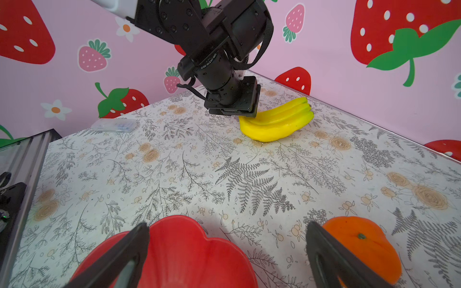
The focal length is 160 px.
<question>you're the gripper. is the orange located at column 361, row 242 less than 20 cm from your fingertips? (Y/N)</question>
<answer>Y</answer>
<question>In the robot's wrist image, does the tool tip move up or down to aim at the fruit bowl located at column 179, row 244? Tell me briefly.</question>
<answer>Down, in the camera frame.</answer>
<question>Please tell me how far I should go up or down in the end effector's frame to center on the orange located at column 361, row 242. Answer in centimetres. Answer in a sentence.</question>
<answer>Move 8.2 cm down.</answer>
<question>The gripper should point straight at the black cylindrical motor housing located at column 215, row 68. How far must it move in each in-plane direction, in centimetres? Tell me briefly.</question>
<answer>1.4 cm to the left and 6.8 cm up.</answer>
